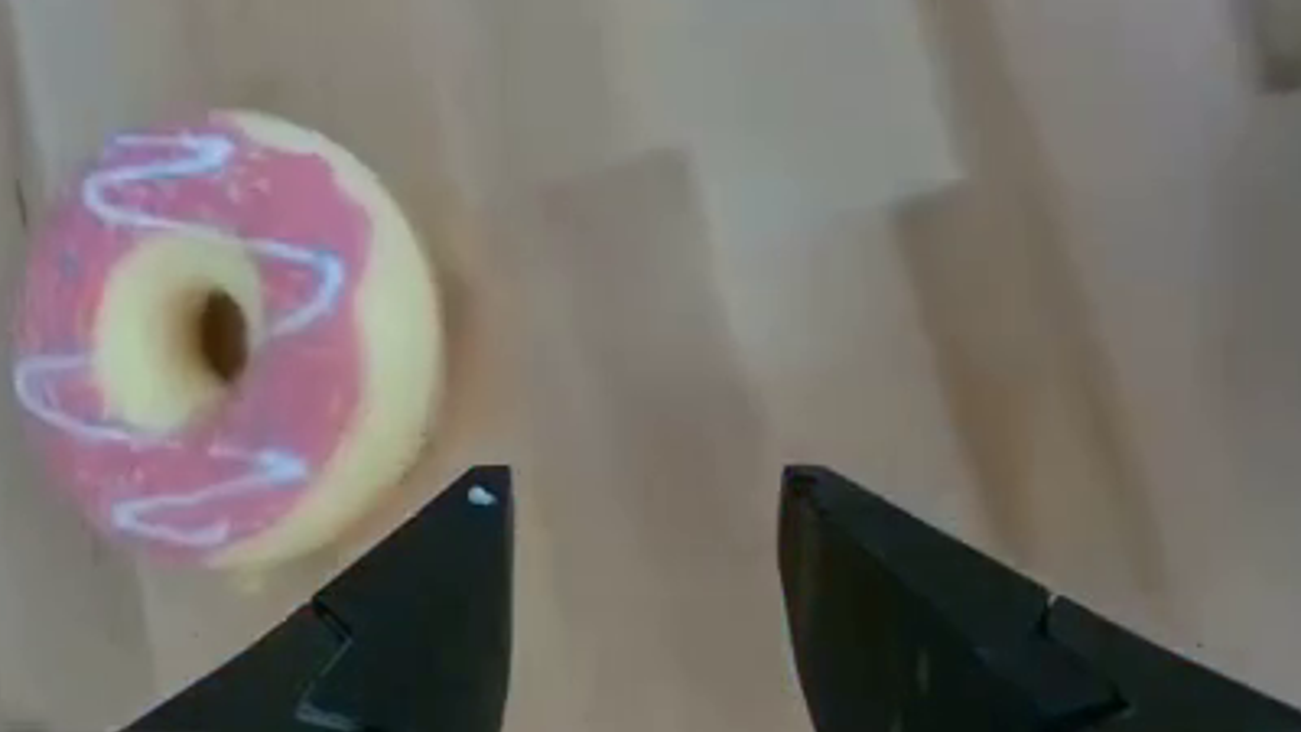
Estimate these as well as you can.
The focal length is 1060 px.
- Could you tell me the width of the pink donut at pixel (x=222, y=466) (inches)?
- It's about 3.0 inches across.
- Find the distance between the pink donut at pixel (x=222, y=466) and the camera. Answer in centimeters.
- 18.0 centimeters from the camera.
